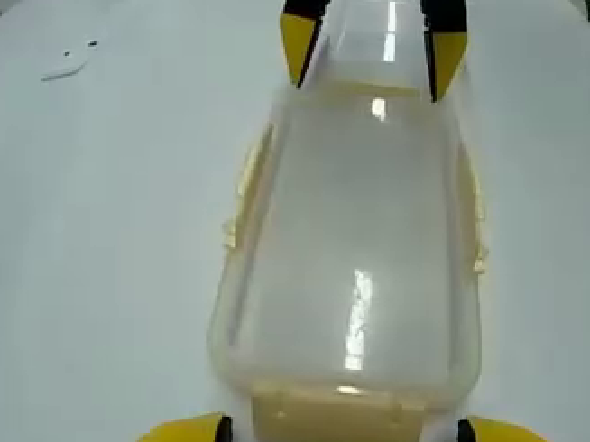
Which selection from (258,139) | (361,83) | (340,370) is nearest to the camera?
(340,370)

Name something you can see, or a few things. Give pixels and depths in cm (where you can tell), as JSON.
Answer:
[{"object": "clear container", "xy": [349, 258]}, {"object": "white worktop", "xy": [27, 249], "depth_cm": 19.5}]

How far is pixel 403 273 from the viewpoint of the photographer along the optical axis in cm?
16.5

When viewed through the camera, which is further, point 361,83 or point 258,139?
point 361,83

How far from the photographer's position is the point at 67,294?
0.573 ft

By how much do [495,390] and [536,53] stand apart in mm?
306

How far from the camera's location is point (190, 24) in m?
0.34

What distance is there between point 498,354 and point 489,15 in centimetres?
35.2

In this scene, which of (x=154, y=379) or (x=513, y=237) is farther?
(x=513, y=237)

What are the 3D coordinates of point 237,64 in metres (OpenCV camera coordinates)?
(-0.047, -0.121, 0.277)

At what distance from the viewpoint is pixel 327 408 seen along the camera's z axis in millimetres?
122

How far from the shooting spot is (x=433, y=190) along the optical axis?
190 millimetres

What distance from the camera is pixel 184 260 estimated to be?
17.9 centimetres

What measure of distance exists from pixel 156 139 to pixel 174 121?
18 millimetres

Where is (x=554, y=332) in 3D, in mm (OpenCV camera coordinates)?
(117, 50, 139)

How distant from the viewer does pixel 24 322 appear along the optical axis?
0.17 meters

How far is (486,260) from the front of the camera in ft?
0.54
